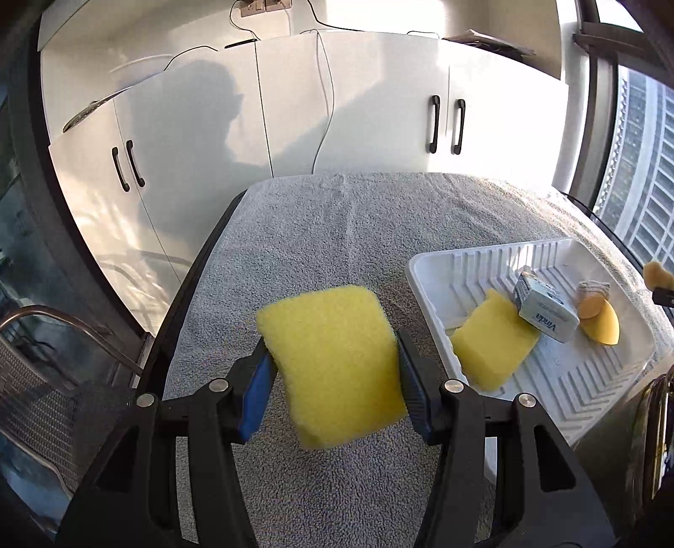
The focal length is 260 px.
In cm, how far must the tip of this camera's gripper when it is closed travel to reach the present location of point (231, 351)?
10.5

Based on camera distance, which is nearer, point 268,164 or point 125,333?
point 268,164

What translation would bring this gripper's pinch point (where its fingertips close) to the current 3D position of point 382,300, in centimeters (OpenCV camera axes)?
(4.2, -0.8, 9.1)

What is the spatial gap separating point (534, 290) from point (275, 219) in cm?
30.4

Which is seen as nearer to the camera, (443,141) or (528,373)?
(528,373)

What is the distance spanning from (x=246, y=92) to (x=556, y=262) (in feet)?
1.936

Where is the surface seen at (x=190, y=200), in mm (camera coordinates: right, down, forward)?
(-355, -172, 554)

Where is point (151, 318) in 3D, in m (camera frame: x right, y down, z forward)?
(-0.771, 0.207, 0.880)

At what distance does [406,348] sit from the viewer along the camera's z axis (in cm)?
9.6

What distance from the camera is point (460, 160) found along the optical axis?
50.8 centimetres

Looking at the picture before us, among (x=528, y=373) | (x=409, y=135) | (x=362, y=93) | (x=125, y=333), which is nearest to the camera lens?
(x=528, y=373)

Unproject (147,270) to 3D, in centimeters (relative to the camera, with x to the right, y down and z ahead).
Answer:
(-62.4, 0.3, 70.2)

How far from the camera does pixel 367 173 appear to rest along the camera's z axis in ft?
1.465

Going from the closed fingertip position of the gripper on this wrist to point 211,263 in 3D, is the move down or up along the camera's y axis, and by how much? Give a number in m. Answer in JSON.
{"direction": "up", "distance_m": 0.042}

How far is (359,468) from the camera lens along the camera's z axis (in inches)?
4.76

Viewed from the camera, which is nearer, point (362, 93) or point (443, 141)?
point (362, 93)

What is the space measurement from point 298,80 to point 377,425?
530 millimetres

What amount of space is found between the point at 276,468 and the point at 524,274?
0.227 m

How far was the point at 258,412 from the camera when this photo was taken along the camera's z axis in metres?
0.075

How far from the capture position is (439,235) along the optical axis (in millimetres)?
294

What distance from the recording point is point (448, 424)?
6.0cm

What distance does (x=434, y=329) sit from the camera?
161 millimetres

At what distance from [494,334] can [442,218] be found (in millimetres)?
205

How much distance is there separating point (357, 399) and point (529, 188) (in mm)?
566

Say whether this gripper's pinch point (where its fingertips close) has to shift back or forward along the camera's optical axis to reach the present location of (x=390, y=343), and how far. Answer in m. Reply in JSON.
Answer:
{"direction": "back", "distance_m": 0.027}

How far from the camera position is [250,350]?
7.45 inches

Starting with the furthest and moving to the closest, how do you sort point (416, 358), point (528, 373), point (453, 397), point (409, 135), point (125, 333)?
point (125, 333) > point (409, 135) > point (528, 373) > point (416, 358) > point (453, 397)
